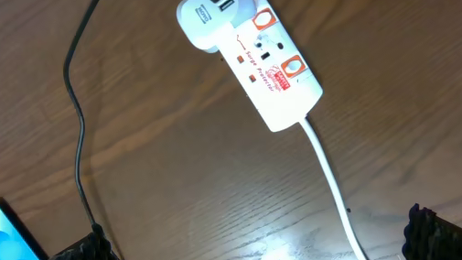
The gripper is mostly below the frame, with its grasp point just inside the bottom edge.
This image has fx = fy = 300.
Exercise: find the lateral displacement from the fingertips to the phone at pixel (0, 243). Answer in centimeters.
Answer:
Left 33 cm
Distance of the charger at pixel (200, 21) from the gripper fingertips in centimeters?
Answer:
22 cm
Estimate how far from the lens the socket at pixel (265, 55) is. Answer in centimeters.
Answer:
29 cm
With depth held fixed, what translation aligns the gripper with the socket at pixel (265, 55) in centimeters?
Answer:
Right 1 cm, up 3 cm
how far forward must the claw go to be level with the phone at pixel (0, 243)
Answer in centimeters.
Answer:
22 cm
